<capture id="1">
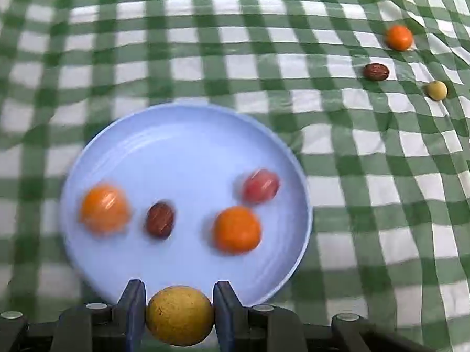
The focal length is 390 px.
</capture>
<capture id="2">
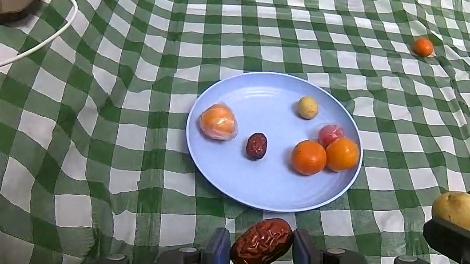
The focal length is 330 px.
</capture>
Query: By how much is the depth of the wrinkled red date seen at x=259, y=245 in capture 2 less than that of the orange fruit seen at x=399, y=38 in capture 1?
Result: 282mm
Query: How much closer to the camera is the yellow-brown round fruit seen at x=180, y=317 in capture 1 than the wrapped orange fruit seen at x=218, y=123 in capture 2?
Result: 217mm
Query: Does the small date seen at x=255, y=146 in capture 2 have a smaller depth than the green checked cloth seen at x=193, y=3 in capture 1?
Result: yes
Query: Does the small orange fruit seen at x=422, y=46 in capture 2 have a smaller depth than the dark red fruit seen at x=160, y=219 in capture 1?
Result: no
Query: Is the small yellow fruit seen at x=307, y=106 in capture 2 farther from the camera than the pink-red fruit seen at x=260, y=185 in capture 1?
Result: yes
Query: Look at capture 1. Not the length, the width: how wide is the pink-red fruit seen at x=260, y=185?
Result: 34mm
